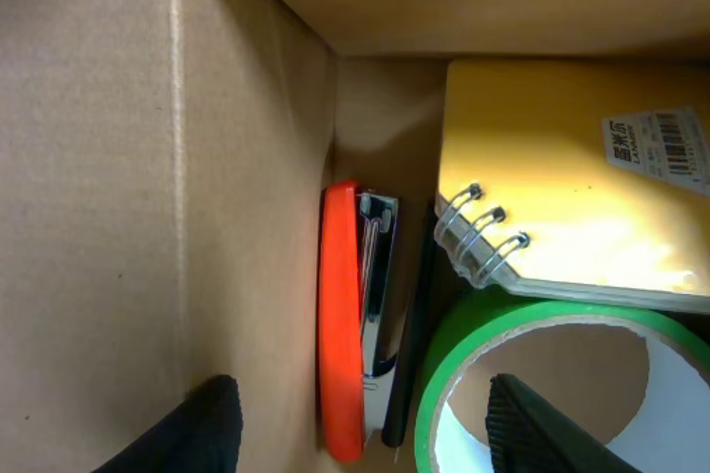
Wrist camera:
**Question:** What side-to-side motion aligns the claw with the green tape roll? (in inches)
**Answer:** 1.3in right.

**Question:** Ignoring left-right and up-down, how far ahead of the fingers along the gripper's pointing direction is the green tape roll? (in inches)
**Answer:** Roughly 1.2in.

